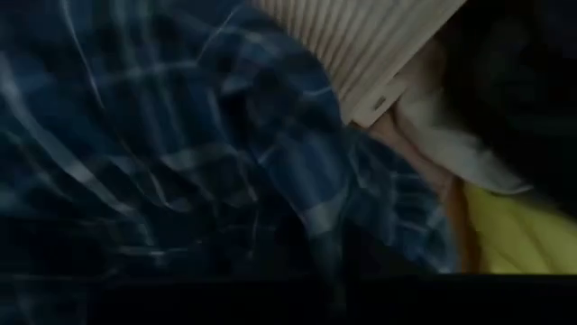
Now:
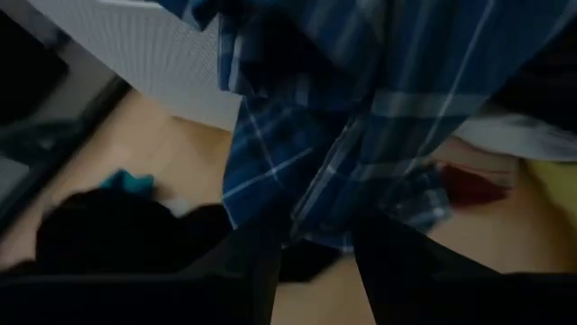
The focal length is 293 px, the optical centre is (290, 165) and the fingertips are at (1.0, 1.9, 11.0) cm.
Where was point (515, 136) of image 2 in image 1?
[460, 155]
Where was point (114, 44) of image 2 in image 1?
out of view
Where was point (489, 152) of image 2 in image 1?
[433, 161]
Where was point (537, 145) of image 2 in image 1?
[478, 170]
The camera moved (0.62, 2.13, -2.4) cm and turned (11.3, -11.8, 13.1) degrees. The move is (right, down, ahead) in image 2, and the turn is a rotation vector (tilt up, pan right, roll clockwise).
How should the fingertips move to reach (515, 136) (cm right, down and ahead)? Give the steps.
In image 1: (460, 155)
Lens distortion: small
Corrected for the turn = (460, 155) rotated by (-11.3, 11.8, -13.1) degrees = (551, 164)
Shift in x = 551 - 515 = 36 px
Pixels from centre = 551 - 290 = 261 px
Depth = (focal length * move right - pixels from centre * move ahead) / shift = (293 * 0.62 - 261 * (-2.4)) / 36 = (181.66 - (-626.4)) / 36 = 808.06 / 36 = 22.4 cm
Right of the camera ~ 17.4 cm
Down from the camera ~ -2.3 cm
From the fingertips = (right, down, depth) - fingertips = (17.4, -2.3, 22.4) - (1.0, 1.9, 11.0) = (16.4, -4.2, 11.4) cm
Between the fingers? no
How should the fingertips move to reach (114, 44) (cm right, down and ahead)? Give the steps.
In image 1: out of view, so can't triangulate
Depth by eye ~ 21.9 cm
Right of the camera ~ -13.4 cm
Down from the camera ~ -9.2 cm
From the fingertips = (right, down, depth) - fingertips = (-13.4, -9.2, 21.9) - (1.0, 1.9, 11.0) = (-14.4, -11.1, 10.9) cm
Between the fingers? no
